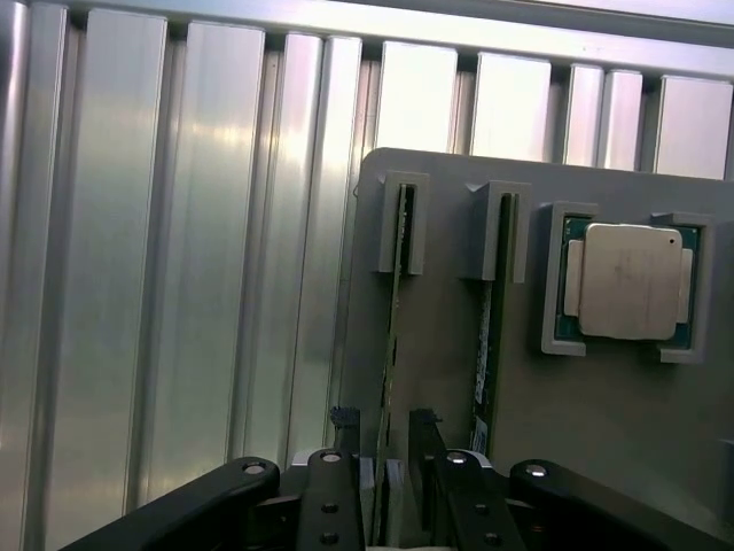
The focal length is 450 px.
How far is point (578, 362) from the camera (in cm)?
18.2
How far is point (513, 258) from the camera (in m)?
0.158
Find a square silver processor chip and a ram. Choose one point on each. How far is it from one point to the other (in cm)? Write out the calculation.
Square silver processor chip: pixel (630, 282), depth: about 16.9 cm
Ram: pixel (393, 310), depth: about 15.7 cm
Gap in the image plane: about 9.0 cm
Depth gap = 16.9 - 15.7 = 1.2 cm
Distance = sqrt(gap in the image plane^2 + depth gap^2) = sqrt(9.0^2 + 1.2^2) = 9.1 cm
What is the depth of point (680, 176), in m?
0.184
